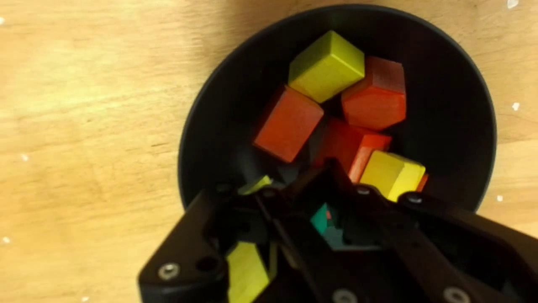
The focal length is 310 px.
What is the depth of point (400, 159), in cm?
18.6
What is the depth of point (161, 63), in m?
0.20
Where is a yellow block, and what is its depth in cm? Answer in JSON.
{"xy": [328, 66], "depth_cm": 16.8}
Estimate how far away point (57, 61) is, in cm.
19.6
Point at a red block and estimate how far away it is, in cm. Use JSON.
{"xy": [294, 114], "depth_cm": 18.7}
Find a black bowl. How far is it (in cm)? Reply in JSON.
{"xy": [445, 136], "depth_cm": 19.3}
